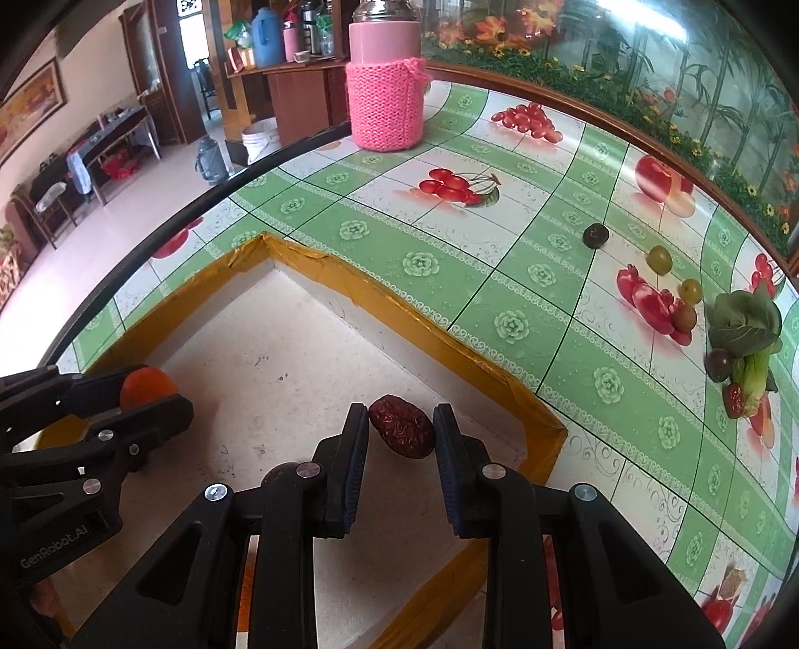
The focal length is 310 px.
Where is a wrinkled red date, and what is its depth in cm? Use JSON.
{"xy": [402, 425], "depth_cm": 11.4}
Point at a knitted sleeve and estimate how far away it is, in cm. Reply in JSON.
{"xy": [386, 85], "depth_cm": 20.9}
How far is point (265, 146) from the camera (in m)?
1.342
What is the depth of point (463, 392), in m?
0.120
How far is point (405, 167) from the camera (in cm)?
25.7
